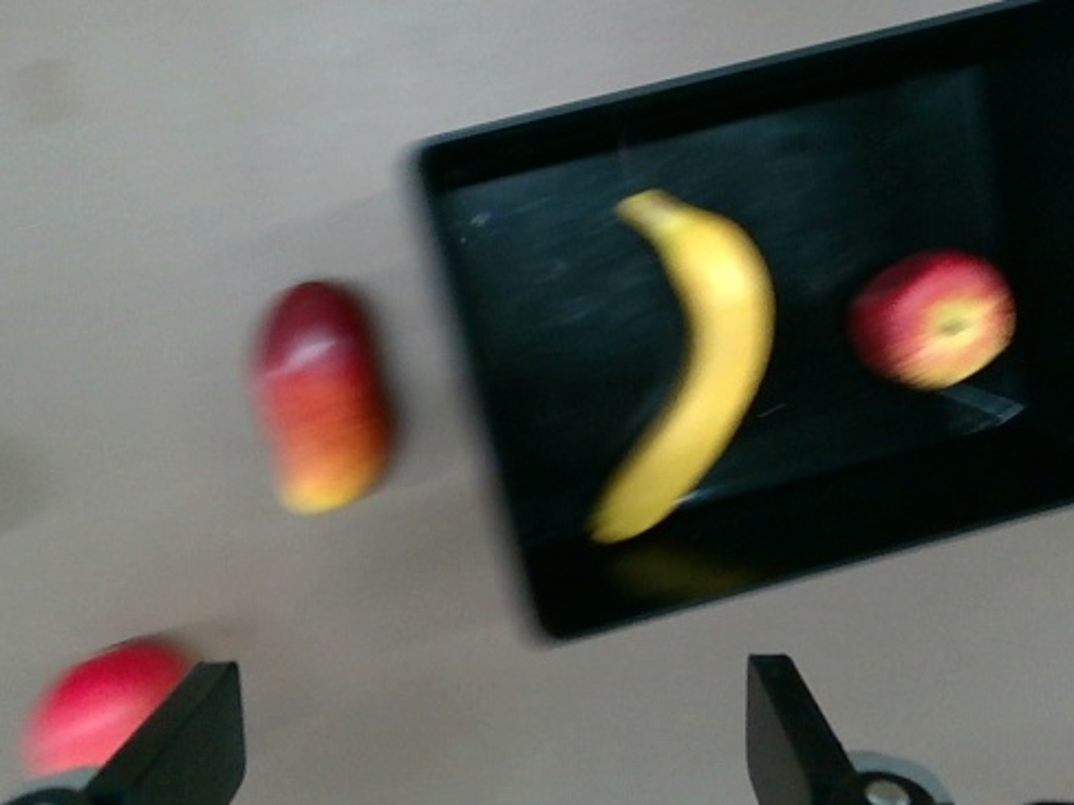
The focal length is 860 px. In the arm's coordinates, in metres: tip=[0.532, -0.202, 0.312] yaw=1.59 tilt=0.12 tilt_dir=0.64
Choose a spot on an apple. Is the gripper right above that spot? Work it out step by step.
Apple: at (933, 314)
Going straight down, the gripper lands at: (495, 360)
Offset right in the picture ≈ 0.221 m
Offset up in the picture ≈ 0.028 m
Picture right, in the arm's axes = (cos(yaw), sin(yaw)) = (cos(1.59), sin(1.59)) = (-0.019, 1.000)
Picture up, in the arm's axes = (-sin(yaw), cos(yaw)) = (-1.000, -0.019)
Move = offset right × picture right + offset up × picture up = 0.221 × (-0.019, 1.000) + 0.028 × (-1.000, -0.019) = (-0.032, 0.220) m
New position = tip + move = (0.532, -0.202) + (-0.032, 0.220) = (0.500, 0.018) m
Distance to move = √((-0.032)² + 0.220²) = 0.222 m
Lined up (within 0.02 m)? 0.222 ≥ 0.02, so no
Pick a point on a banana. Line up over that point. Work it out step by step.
Banana: at (691, 369)
Going straight down, the gripper lands at: (495, 360)
Offset right in the picture ≈ 0.104 m
Offset up in the picture ≈ -0.003 m
Picture right, in the arm's axes = (cos(yaw), sin(yaw)) = (cos(1.59), sin(1.59)) = (-0.019, 1.000)
Picture up, in the arm's axes = (-sin(yaw), cos(yaw)) = (-1.000, -0.019)
Move = offset right × picture right + offset up × picture up = 0.104 × (-0.019, 1.000) + (-0.003) × (-1.000, -0.019) = (0.001, 0.104) m
New position = tip + move = (0.532, -0.202) + (0.001, 0.104) = (0.533, -0.098) m
Distance to move = √(0.001² + 0.104²) = 0.104 m
Lined up already (within 0.02 m)? 0.104 ≥ 0.02, so no
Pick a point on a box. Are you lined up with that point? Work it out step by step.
Box: at (528, 323)
Going straight down, the gripper lands at: (495, 360)
Offset right in the picture ≈ 0.018 m
Offset up in the picture ≈ 0.021 m
Picture right, in the arm's axes = (cos(yaw), sin(yaw)) = (cos(1.59), sin(1.59)) = (-0.019, 1.000)
Picture up, in the arm's axes = (-sin(yaw), cos(yaw)) = (-1.000, -0.019)
Move = offset right × picture right + offset up × picture up = 0.018 × (-0.019, 1.000) + 0.021 × (-1.000, -0.019) = (-0.021, 0.018) m
New position = tip + move = (0.532, -0.202) + (-0.021, 0.018) = (0.511, -0.184) m
Distance to move = √((-0.021)² + 0.018²) = 0.028 m
Lined up (within 0.02 m)? 0.028 ≥ 0.02, so no
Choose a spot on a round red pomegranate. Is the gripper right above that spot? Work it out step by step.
Round red pomegranate: at (102, 704)
Going straight down, the gripper lands at: (495, 360)
Offset right in the picture ≈ -0.211 m
Offset up in the picture ≈ -0.166 m
Picture right, in the arm's axes = (cos(yaw), sin(yaw)) = (cos(1.59), sin(1.59)) = (-0.019, 1.000)
Picture up, in the arm's axes = (-sin(yaw), cos(yaw)) = (-1.000, -0.019)
Move = offset right × picture right + offset up × picture up = -0.211 × (-0.019, 1.000) + (-0.166) × (-1.000, -0.019) = (0.170, -0.208) m
New position = tip + move = (0.532, -0.202) + (0.170, -0.208) = (0.702, -0.410) m
Distance to move = √(0.170² + (-0.208)²) = 0.269 m
Lined up (within 0.02 m)? 0.269 ≥ 0.02, so no
